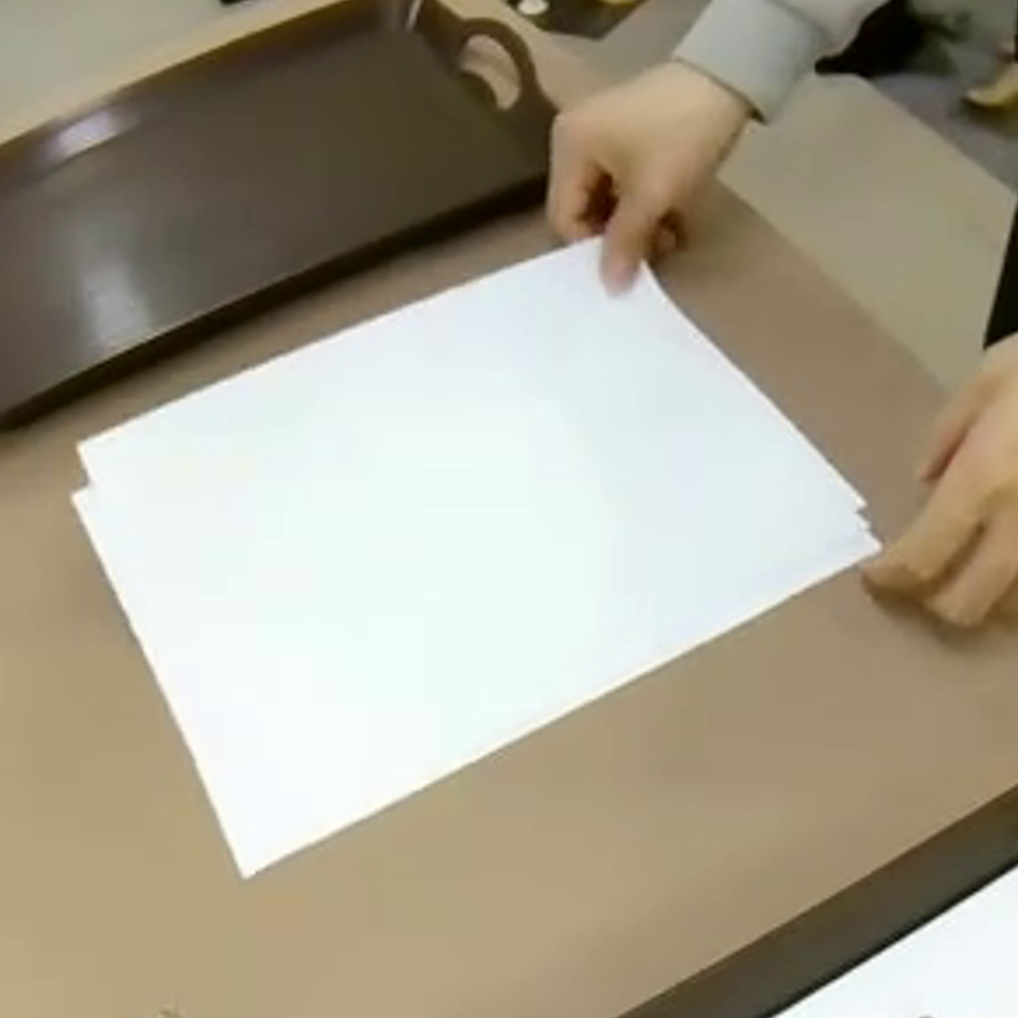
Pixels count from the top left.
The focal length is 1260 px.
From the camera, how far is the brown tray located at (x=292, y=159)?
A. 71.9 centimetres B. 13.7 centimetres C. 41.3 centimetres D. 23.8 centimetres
A
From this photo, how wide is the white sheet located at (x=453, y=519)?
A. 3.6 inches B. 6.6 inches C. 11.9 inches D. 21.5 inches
C
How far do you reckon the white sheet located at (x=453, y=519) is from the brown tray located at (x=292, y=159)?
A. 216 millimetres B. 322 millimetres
B
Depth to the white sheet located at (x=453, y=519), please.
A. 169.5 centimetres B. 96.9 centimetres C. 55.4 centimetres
C
